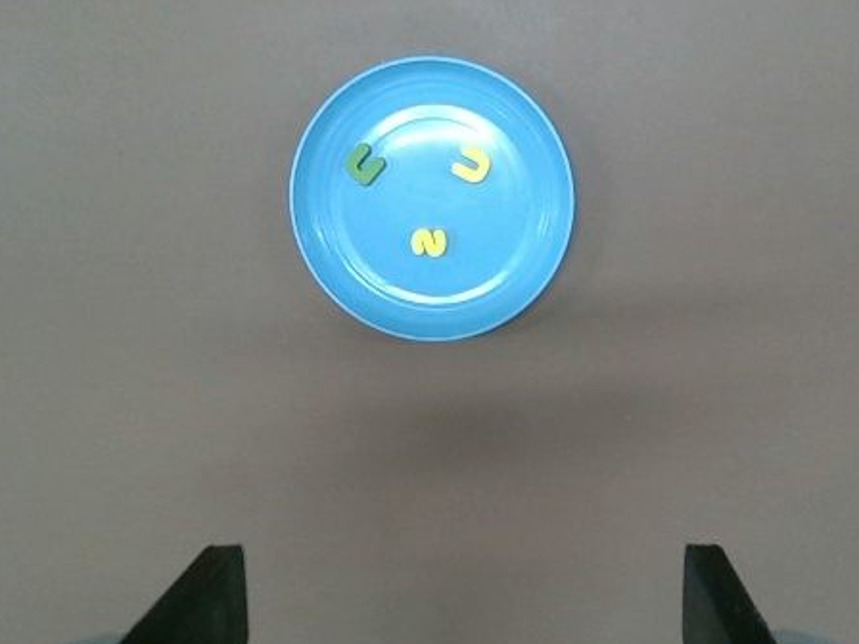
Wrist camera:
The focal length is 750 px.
Q: How far are the gripper fingertips from the blue plate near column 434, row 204 in cm? Leave out the unit.
A: 38.9
